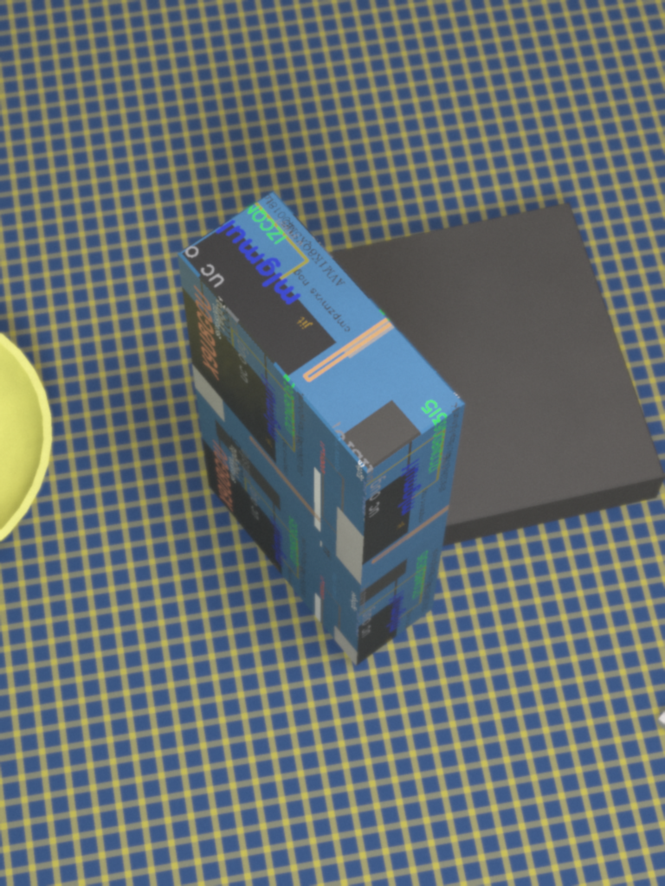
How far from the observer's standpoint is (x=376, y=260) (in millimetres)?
731

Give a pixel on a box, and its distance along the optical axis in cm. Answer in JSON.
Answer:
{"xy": [319, 424], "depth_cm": 53.7}

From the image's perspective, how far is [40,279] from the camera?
75.2 cm

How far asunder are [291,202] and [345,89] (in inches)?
2.40

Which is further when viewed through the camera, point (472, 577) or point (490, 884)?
point (472, 577)

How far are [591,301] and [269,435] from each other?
186 millimetres

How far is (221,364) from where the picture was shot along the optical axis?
59.1cm

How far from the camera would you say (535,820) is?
0.660 m

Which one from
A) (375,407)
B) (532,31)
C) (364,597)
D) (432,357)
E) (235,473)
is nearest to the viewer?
(375,407)

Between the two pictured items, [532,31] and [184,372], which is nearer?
[184,372]

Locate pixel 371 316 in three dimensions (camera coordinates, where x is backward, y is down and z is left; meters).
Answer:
(-0.547, -0.037, -0.012)

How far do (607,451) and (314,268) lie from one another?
0.187 metres

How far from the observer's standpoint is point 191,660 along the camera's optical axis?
2.245 feet

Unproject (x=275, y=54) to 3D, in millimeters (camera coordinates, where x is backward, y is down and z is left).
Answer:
(-800, -166, 24)

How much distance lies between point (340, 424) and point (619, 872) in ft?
0.720

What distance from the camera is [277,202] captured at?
564 mm

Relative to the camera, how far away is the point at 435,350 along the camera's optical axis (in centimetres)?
71.5

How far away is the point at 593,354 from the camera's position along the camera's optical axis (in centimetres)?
71.4
